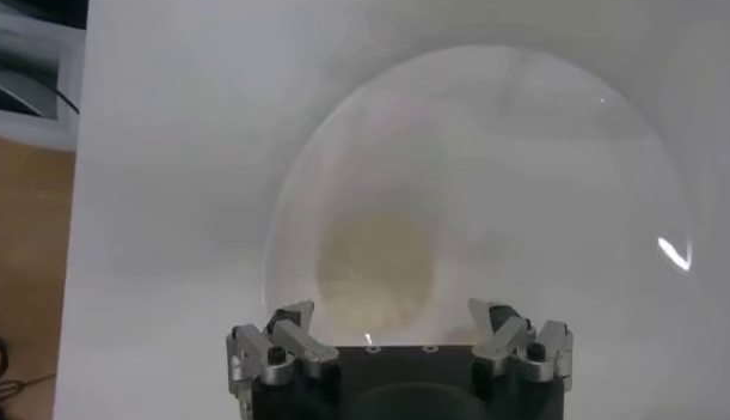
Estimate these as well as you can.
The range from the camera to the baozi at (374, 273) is 27 cm.
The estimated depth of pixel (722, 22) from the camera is 30 cm.
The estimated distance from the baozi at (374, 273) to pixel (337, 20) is 18 cm.
